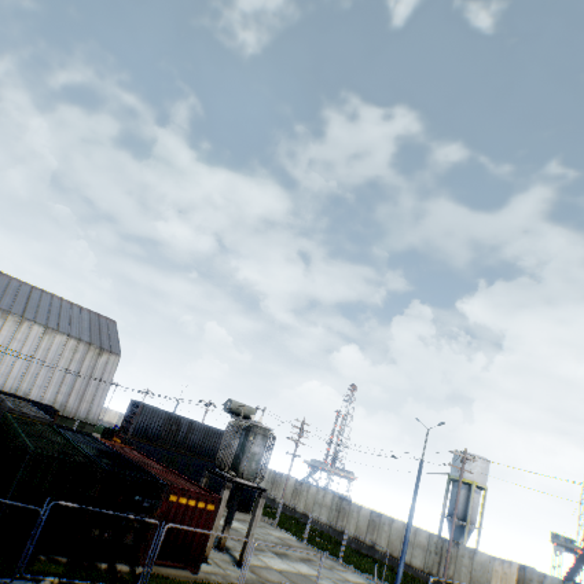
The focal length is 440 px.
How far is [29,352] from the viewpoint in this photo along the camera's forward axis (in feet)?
169

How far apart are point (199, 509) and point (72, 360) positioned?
44.3 m

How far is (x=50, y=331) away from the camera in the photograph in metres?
53.9

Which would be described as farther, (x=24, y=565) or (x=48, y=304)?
(x=48, y=304)

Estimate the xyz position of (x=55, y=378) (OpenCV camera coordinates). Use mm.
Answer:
(-29274, 10971, 52514)

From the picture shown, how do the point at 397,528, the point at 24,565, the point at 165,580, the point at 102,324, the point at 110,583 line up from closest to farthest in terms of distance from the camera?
the point at 24,565 → the point at 110,583 → the point at 165,580 → the point at 397,528 → the point at 102,324

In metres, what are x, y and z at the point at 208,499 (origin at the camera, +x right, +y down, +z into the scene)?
(-3.51, 8.72, 17.74)

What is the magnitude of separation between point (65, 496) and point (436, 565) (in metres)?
29.2

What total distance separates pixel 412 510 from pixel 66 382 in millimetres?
44710

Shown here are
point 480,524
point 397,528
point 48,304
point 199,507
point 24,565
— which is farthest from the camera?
point 48,304

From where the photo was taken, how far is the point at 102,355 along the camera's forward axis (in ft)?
188

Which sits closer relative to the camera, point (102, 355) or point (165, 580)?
point (165, 580)

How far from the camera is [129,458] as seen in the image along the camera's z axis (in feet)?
69.2

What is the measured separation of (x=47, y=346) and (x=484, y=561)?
50.7 meters

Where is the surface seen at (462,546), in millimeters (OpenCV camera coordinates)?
(12369, 18738, 31854)

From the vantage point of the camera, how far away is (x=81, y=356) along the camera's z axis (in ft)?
182

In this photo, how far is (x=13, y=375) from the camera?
163 feet

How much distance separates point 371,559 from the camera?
33668mm

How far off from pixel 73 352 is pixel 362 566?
140 feet

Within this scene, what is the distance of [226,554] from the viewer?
2162 cm

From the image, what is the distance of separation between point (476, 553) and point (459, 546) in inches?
50.6

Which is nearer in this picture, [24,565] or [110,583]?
[24,565]

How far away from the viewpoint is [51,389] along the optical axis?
2039 inches
